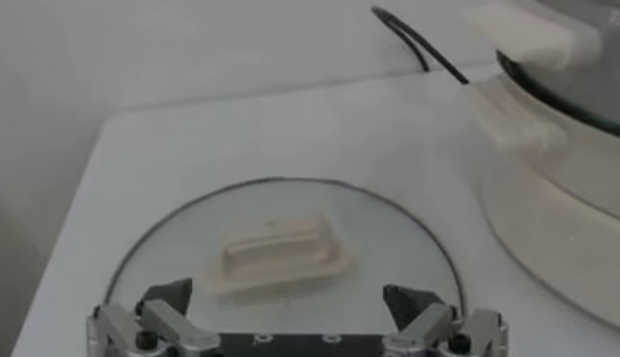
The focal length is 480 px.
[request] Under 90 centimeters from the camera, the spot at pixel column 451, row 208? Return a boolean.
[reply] true
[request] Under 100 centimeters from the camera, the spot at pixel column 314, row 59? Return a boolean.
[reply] true
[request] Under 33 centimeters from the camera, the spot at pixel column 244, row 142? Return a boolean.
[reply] false
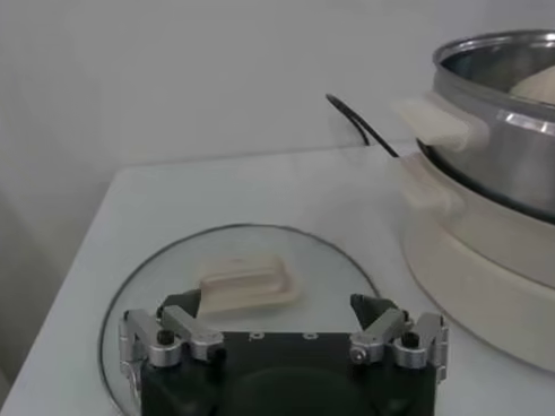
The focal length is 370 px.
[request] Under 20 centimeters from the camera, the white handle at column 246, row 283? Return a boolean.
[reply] false
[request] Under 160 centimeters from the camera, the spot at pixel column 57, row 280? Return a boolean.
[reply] true
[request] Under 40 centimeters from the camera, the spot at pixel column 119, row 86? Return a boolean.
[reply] false
